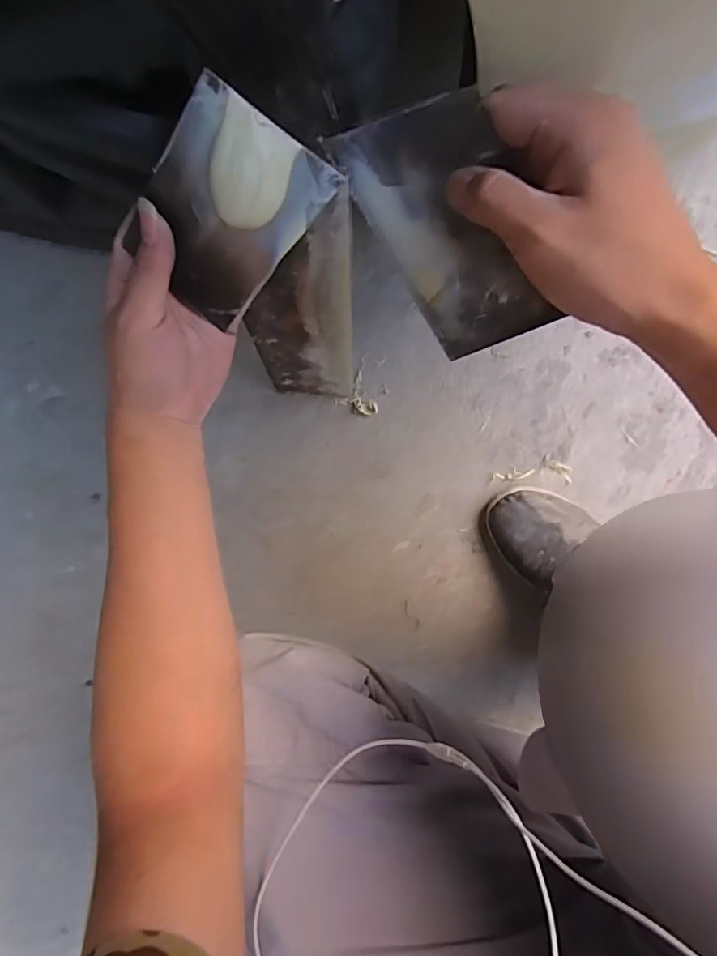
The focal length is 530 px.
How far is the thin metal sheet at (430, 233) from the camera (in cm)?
27.3
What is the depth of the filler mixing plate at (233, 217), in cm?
28.0
